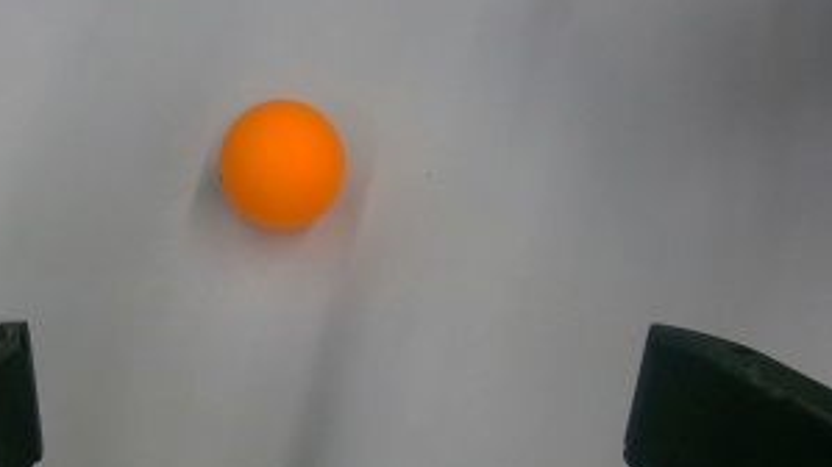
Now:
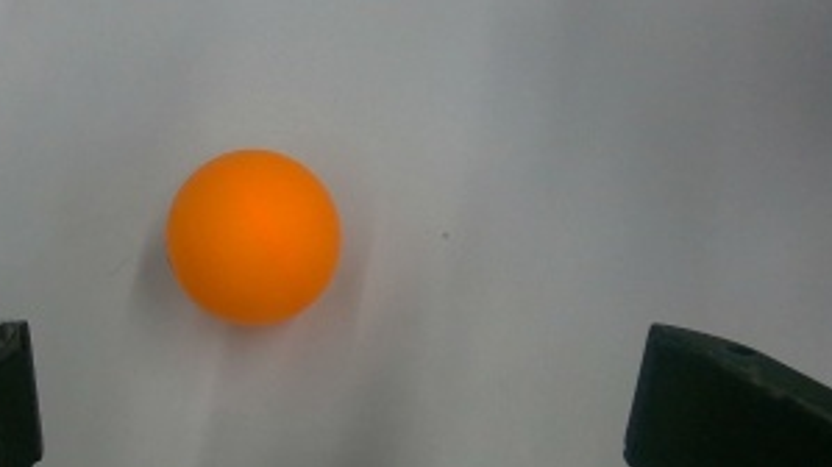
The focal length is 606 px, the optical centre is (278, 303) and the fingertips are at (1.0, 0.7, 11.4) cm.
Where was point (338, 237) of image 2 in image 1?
[344, 166]
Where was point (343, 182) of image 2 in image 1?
[354, 136]
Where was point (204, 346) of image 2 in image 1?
[241, 251]
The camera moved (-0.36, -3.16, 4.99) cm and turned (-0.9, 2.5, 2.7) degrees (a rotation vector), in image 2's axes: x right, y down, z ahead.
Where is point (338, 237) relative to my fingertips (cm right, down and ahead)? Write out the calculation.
Same point in image 1: (344, 166)
Lens distortion: small
With the camera's turn undone = (344, 166) rotated by (0.9, -2.5, -2.7) degrees = (311, 154)
Parallax in y = 154 − 237 = -83 px
Pixels from centre = 154 − 303 = -149 px
Depth = (focal length × move down − pixels from centre × move ahead) ÷ parallax = (606 × (-3.16) − (-149) × 4.99) ÷ (-83) = (-1914.96 − (-743.51)) ÷ (-83) = -1171.45 ÷ (-83) = 14.1 cm
Right of the camera = (x − centre x) × depth ÷ focal length = (338 − 278) × 14.1 ÷ 606 = 1.4 cm
Down from the camera = (y − centre y) × depth ÷ focal length = (237 − 303) × 14.1 ÷ 606 = -1.5 cm
From the fingertips = (right, down, depth) − fingertips = (1.4, -1.5, 14.1) − (1.0, 0.7, 11.4) = (0.4, -2.2, 2.7) cm
Between the fingers? no
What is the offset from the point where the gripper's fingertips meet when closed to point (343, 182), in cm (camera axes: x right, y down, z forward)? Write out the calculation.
Same point in image 1: (354, 136)
Lens distortion: small
With the camera's turn undone = (354, 136) rotated by (0.9, -2.5, -2.7) degrees = (319, 124)
Parallax in y = 124 − 182 = -58 px
Pixels from centre = 124 − 303 = -179 px
Depth = (focal length × move down − pixels from centre × move ahead) ÷ parallax = (606 × (-3.16) − (-179) × 4.99) ÷ (-58) = (-1914.96 − (-893.21)) ÷ (-58) = -1021.75 ÷ (-58) = 17.6 cm
Right of the camera = (x − centre x) × depth ÷ focal length = (343 − 278) × 17.6 ÷ 606 = 1.9 cm
Down from the camera = (y − centre y) × depth ÷ focal length = (182 − 303) × 17.6 ÷ 606 = -3.5 cm
From the fingertips = (right, down, depth) − fingertips = (1.9, -3.5, 17.6) − (1.0, 0.7, 11.4) = (0.9, -4.2, 6.2) cm
Between the fingers? no
